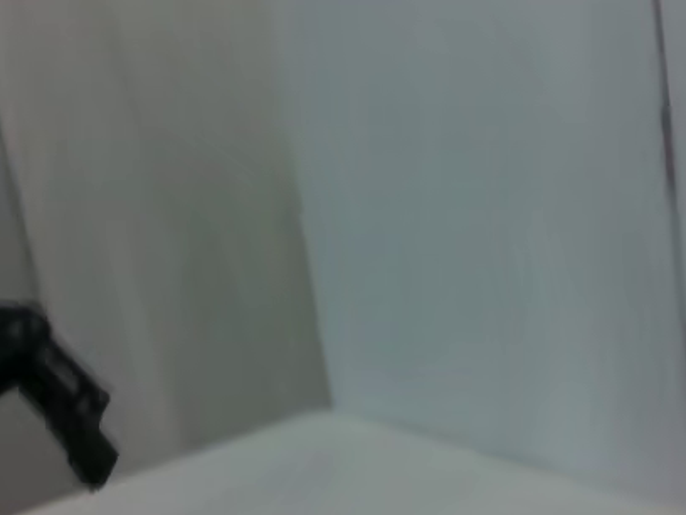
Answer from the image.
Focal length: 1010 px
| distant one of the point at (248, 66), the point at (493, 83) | point at (248, 66) |
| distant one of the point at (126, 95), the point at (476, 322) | point at (126, 95) |
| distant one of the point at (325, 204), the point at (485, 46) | point at (325, 204) |
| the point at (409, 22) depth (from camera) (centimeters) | 69 |
